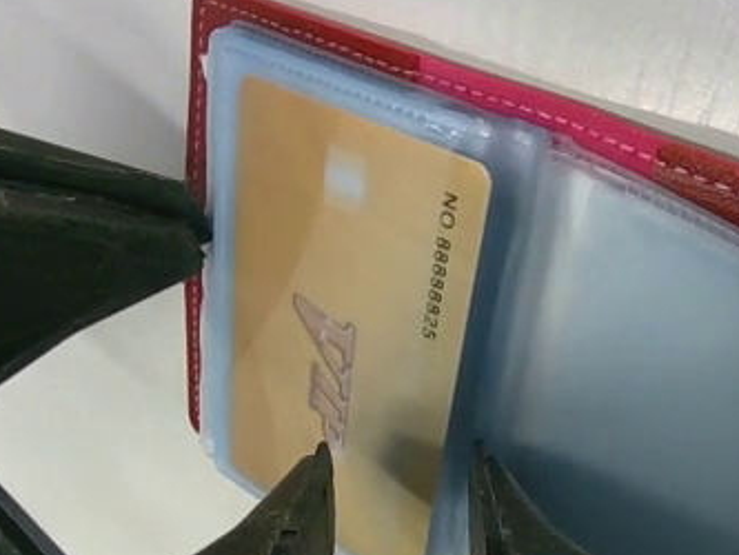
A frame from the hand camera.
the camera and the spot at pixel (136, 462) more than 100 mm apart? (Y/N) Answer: Y
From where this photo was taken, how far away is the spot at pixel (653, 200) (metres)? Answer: 0.114
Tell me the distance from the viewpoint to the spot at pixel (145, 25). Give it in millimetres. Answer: 195
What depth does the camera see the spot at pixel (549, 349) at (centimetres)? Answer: 12.9
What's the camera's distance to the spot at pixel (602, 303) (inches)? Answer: 4.8
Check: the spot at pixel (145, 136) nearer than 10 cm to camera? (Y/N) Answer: N
